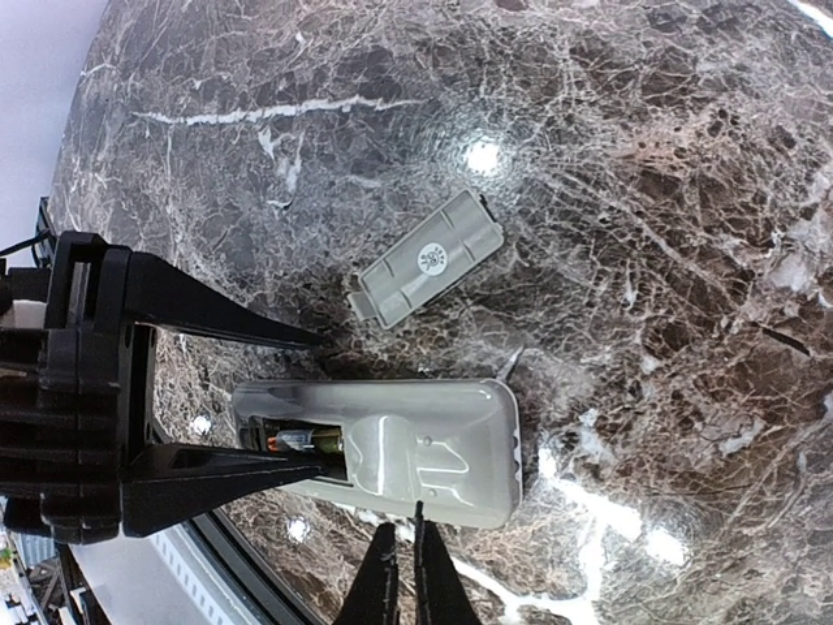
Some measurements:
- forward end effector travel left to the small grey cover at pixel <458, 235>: 0.08 meters
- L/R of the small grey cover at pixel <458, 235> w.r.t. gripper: Right
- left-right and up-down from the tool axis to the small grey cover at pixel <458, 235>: Right: 0.02 meters; up: 0.05 meters
